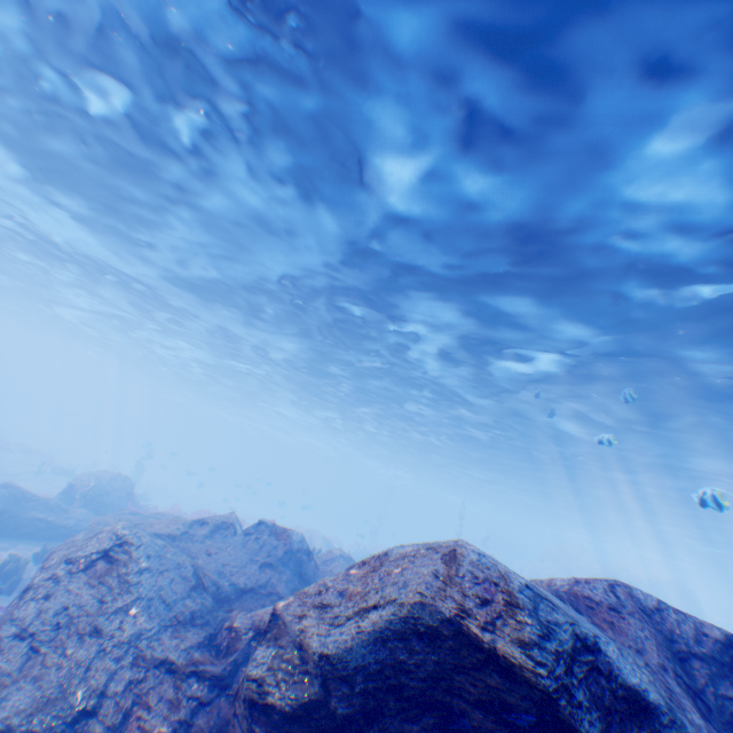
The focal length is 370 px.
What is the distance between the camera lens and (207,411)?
2913 inches

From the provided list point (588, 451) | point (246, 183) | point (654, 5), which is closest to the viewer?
point (654, 5)

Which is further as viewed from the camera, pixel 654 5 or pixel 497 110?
pixel 497 110

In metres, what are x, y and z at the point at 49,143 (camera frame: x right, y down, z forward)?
(-10.73, -7.55, 12.41)

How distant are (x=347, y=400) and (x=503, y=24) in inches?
988

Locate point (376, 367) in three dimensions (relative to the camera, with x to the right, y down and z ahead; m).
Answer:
(0.55, 0.03, 20.66)

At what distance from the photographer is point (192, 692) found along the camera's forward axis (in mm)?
4781

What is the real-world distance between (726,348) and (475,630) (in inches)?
473

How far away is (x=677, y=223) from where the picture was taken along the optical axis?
25.0 ft

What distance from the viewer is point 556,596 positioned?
446 cm

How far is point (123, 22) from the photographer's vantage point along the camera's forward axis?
25.5 ft

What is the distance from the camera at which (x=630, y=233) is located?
8.16 m

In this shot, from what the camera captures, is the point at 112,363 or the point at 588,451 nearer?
the point at 588,451

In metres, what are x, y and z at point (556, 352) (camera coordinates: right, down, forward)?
(6.89, -0.52, 13.32)

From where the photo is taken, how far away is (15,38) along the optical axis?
9062mm

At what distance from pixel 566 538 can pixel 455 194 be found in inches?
2750

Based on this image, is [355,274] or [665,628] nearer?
[665,628]

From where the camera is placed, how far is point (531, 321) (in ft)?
40.0

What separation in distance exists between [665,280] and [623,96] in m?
4.84

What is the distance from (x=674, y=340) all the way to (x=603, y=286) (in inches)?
124

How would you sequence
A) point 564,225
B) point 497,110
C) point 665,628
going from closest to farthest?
point 665,628
point 497,110
point 564,225

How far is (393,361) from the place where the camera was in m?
19.1

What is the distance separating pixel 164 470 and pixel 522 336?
71.9 metres
